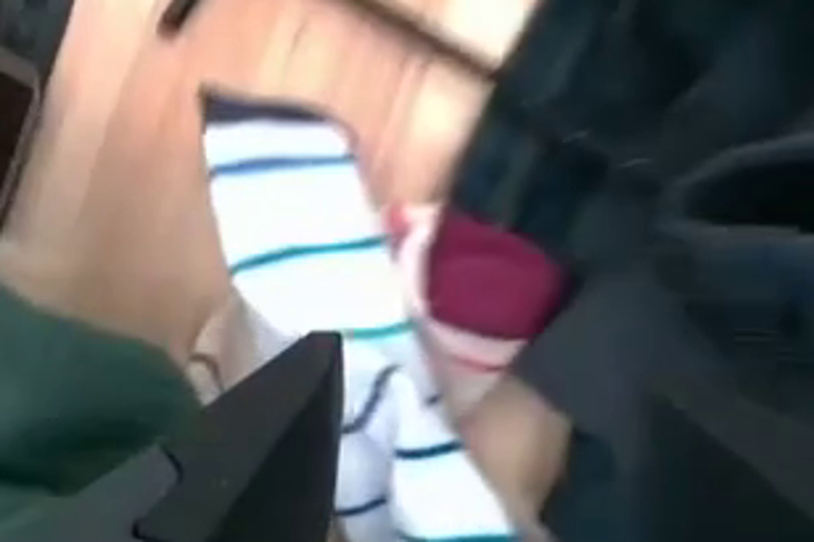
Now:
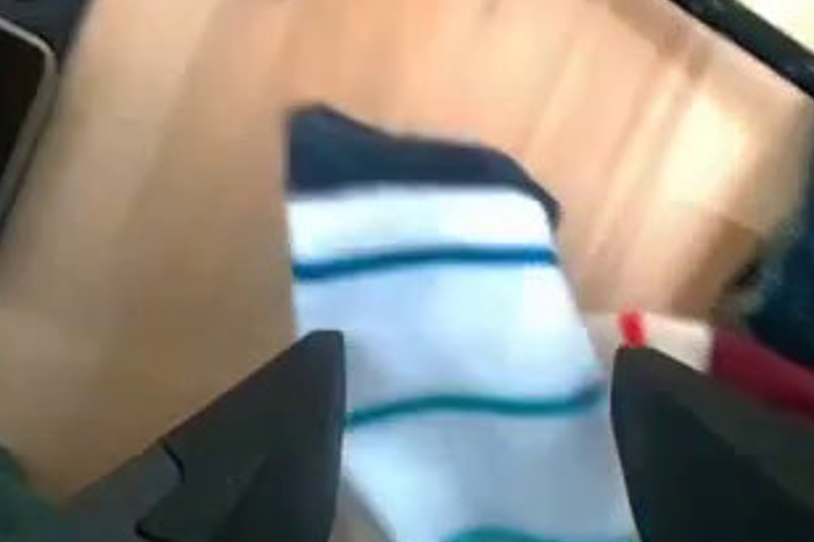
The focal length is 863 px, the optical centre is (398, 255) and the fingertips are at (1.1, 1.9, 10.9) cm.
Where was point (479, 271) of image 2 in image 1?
[312, 169]
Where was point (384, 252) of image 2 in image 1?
[259, 159]
